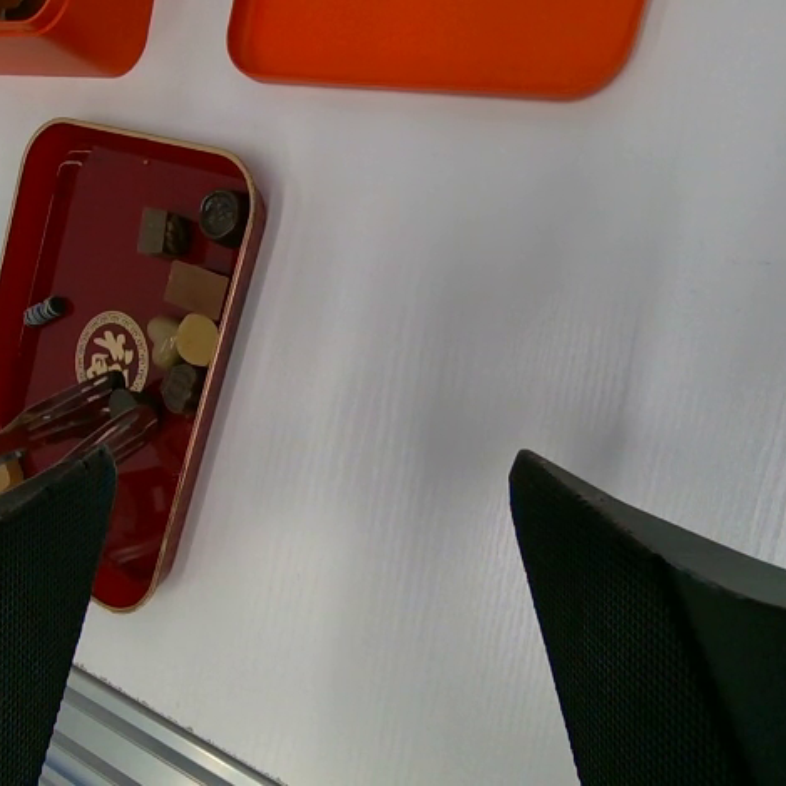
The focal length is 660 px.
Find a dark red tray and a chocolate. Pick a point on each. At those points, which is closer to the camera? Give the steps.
Dark red tray: pixel (52, 201), depth ≈ 37.9 cm
Chocolate: pixel (198, 291), depth ≈ 31.3 cm
Depths: 31.3 < 37.9
Closer to the camera: chocolate
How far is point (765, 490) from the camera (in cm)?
22.2
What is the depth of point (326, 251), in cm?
30.1
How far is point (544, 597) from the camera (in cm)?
12.7
